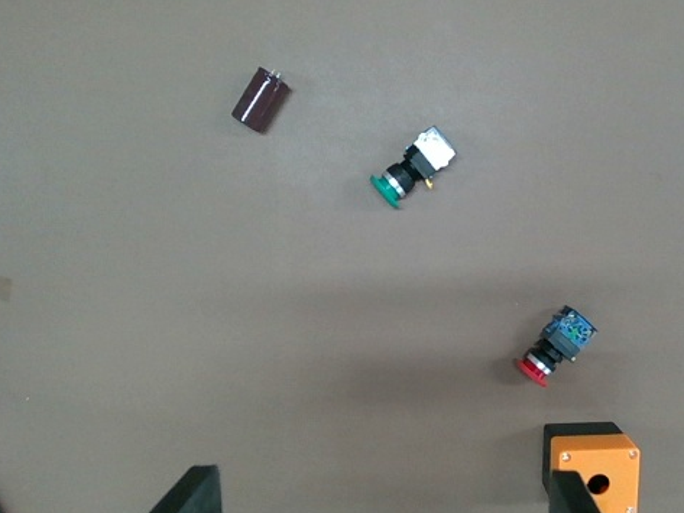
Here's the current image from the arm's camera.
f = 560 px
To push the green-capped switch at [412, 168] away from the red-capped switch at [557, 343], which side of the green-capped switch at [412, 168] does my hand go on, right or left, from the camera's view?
Right.
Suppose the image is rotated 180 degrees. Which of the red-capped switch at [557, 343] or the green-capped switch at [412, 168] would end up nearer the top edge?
The red-capped switch.
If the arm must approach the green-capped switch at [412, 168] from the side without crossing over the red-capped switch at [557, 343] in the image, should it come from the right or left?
Left.
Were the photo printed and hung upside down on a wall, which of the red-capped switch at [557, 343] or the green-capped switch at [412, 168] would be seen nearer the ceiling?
The red-capped switch.
